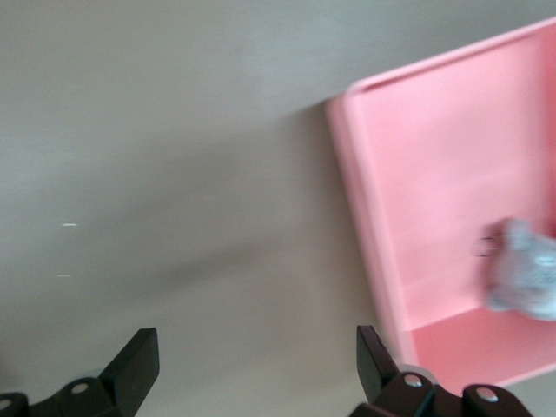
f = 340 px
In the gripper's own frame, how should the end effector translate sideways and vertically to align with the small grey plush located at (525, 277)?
26.5cm to the right, 3.1cm down
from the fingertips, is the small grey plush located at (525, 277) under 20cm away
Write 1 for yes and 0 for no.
0
